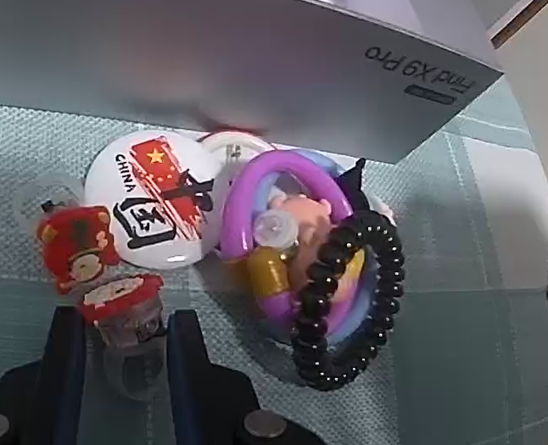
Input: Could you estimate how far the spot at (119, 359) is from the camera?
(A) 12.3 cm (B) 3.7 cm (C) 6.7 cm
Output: (A)
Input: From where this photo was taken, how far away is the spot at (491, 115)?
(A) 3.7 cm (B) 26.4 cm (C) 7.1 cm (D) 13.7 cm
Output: (B)
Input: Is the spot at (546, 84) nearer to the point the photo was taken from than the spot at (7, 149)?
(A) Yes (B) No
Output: (B)
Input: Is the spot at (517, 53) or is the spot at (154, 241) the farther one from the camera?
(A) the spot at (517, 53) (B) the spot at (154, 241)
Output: (A)
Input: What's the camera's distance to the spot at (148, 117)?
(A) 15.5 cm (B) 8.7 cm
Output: (A)
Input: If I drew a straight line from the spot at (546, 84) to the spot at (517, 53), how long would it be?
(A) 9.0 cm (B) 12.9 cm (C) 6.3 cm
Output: (A)
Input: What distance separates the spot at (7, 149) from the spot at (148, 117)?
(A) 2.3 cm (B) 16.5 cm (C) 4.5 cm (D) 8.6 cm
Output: (C)
